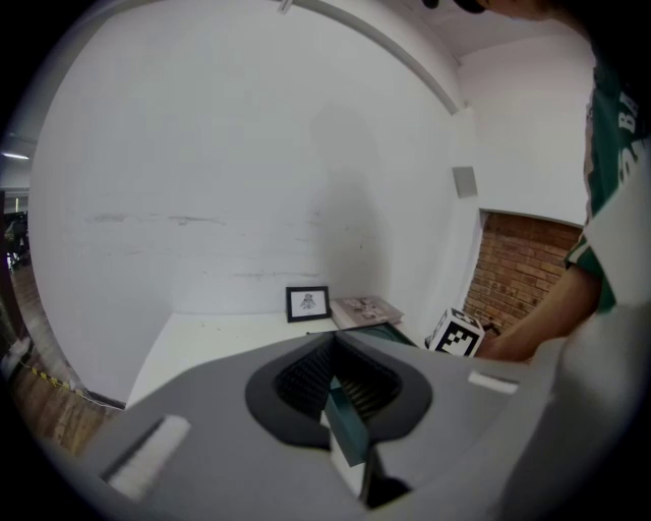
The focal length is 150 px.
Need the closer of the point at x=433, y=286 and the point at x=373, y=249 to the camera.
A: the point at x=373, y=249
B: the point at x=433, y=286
A: the point at x=373, y=249

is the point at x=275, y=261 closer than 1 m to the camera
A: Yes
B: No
A: Yes

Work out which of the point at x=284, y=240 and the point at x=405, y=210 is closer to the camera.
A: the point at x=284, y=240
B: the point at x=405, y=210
A: the point at x=284, y=240

